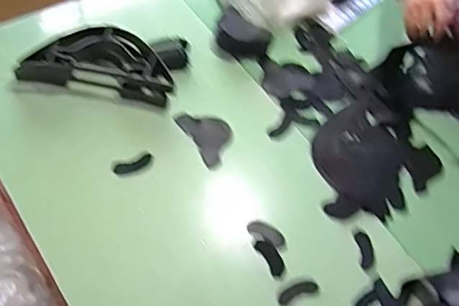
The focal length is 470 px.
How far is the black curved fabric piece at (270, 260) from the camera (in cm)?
78.3
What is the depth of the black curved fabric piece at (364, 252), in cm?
81.5
